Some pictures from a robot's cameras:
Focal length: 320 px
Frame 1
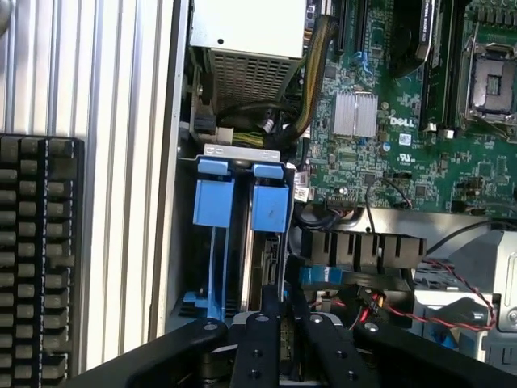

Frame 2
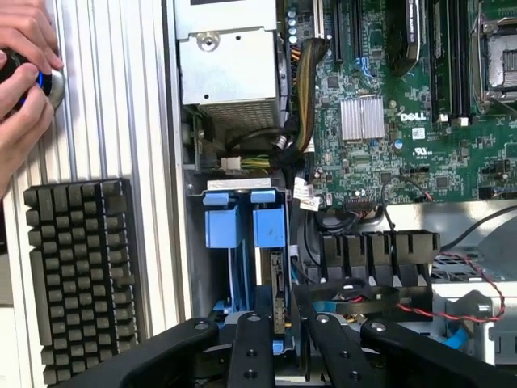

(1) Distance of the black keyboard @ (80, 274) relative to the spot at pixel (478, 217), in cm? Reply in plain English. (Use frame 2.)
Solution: About 46.3 centimeters, straight-line.
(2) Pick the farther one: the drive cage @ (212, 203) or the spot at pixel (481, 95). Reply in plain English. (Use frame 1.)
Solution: That would be the spot at pixel (481, 95).
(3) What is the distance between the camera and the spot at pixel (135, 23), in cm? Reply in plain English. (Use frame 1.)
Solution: 33.3 centimeters from the camera.
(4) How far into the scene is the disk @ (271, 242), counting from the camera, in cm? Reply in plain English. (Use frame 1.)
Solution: 19.6 centimeters.
